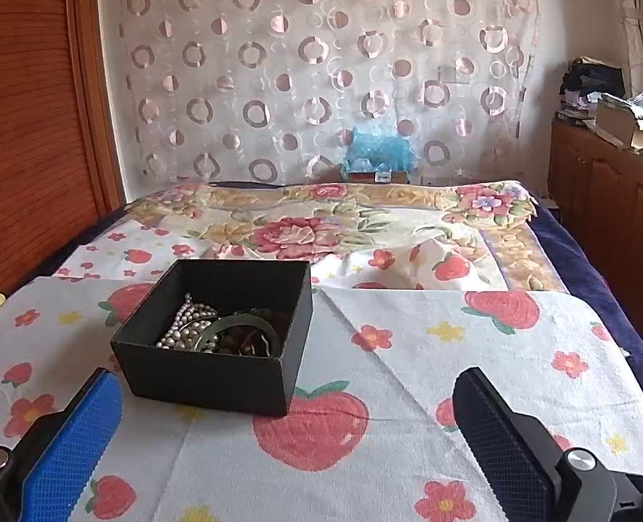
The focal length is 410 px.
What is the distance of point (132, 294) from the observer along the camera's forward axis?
42.3 centimetres

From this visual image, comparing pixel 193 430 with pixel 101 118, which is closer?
pixel 193 430

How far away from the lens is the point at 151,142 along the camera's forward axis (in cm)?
216.5

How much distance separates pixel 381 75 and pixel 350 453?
202.6 cm

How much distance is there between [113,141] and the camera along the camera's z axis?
213.6 centimetres

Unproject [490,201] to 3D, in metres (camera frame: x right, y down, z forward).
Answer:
(0.581, -0.199, 1.305)

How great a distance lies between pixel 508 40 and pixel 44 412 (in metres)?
2.261

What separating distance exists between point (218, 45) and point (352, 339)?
80.27 inches

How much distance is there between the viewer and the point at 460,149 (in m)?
2.022

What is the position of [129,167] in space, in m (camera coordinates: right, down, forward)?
(-1.157, -0.573, 2.246)

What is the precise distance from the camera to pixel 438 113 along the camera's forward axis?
1970 millimetres

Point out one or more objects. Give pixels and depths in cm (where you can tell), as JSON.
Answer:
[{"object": "strawberry-print cloth", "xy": [357, 509], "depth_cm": 20.5}, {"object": "black open box", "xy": [217, 377], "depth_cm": 25.9}, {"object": "green bangle", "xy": [237, 327]}, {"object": "pearl necklace", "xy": [184, 327]}]

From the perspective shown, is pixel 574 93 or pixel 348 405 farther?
pixel 574 93

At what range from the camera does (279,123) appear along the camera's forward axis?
6.807 ft

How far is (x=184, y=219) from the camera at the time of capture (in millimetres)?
1290

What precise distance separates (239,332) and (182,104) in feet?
6.860

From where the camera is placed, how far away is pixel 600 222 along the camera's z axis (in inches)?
59.23

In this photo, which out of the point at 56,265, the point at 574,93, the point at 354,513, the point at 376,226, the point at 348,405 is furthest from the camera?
the point at 574,93
